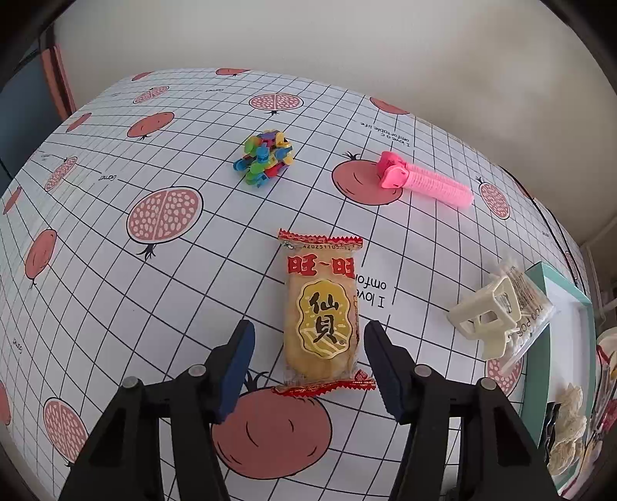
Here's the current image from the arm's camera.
nearer item, the surface at column 197, row 185 vs the surface at column 191, row 304	surface at column 191, row 304
3D distance between the surface at column 381, row 429 and the surface at column 484, row 129 (cm)	50.8
depth of the surface at column 381, row 429 (cm)	11.7
the surface at column 338, row 209 camera depth (cm)	18.7
the surface at column 484, row 129 depth (from camera) (cm)	30.4
more distant of the surface at column 330, row 402 / the surface at column 279, row 240	surface at column 279, row 240
